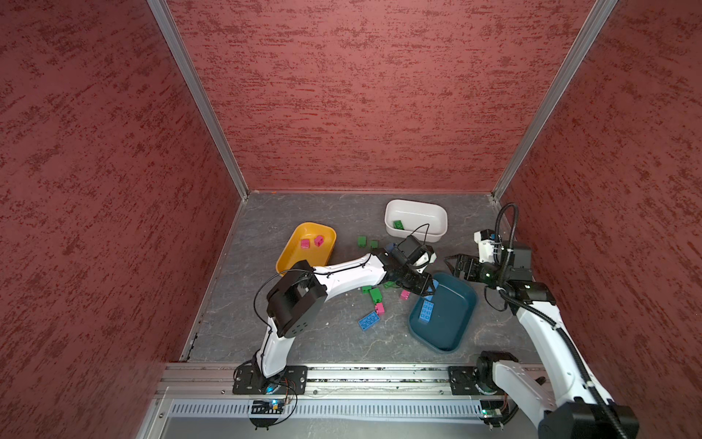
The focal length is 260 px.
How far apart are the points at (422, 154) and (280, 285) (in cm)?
82.5
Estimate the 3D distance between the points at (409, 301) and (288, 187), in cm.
77.0
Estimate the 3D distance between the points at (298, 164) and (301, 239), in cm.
34.3
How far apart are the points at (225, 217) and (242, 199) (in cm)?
18.6
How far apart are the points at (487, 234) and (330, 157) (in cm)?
69.3
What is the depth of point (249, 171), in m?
1.192
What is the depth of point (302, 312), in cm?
48.3
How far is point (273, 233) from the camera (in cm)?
109.6
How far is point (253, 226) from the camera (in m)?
1.120
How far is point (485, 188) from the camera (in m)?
1.285
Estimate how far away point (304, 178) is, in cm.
122.5
